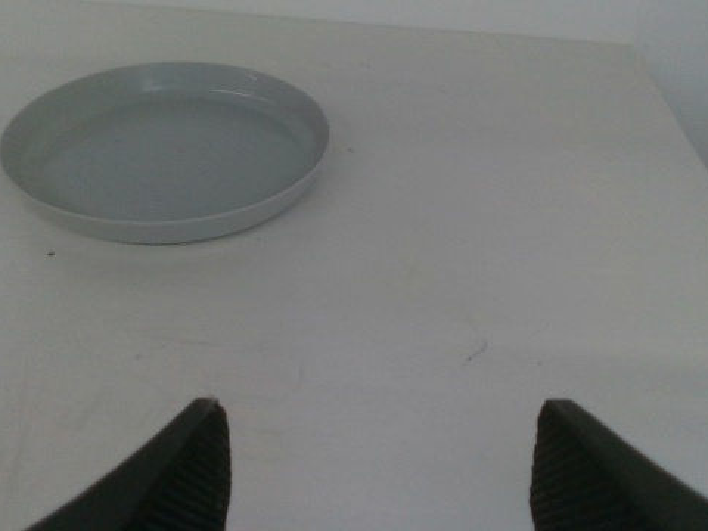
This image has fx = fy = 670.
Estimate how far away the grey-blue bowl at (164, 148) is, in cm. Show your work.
Physical span ~ 17.9 cm
Edge pixels: (0, 153), (323, 153)
Span in the image = 323 - 0 = 323 px
Depth = focal length * physical span / span in the image = 670 * 17.9 / 323 = 37.1 cm
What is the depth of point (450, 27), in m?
0.595
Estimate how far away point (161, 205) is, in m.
0.370
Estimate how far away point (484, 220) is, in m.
0.380
